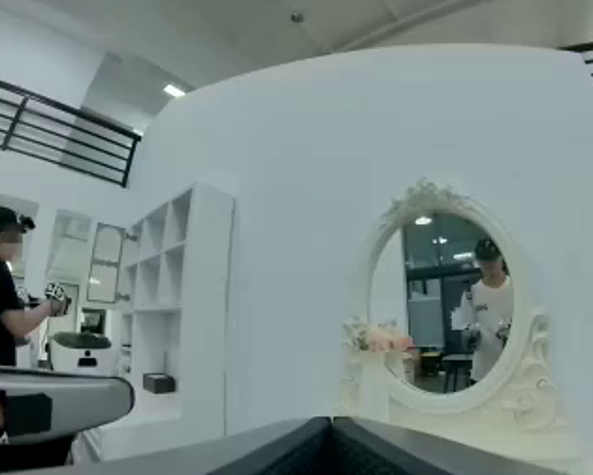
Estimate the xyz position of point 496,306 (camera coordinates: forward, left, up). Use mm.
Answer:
(658, -555, -180)

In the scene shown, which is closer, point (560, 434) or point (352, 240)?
point (560, 434)

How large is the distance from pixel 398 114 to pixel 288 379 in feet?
3.586

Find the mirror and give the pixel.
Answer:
(450, 310)

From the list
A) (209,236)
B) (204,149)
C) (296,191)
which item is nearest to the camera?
(296,191)

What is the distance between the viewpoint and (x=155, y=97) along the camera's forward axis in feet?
13.873

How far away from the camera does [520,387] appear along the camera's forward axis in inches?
20.21

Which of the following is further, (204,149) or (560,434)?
(204,149)

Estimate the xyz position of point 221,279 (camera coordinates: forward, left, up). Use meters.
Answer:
(1.401, 0.377, -0.204)

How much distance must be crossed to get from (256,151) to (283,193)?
1.261ft

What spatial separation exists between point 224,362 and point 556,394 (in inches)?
52.14

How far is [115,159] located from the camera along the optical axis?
3.281 m

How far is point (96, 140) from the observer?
321.3 cm

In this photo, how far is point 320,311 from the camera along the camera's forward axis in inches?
38.75

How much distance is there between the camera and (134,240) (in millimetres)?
1900

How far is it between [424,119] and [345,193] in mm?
390

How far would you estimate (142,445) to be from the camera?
3.036 ft

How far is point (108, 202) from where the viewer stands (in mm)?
2931
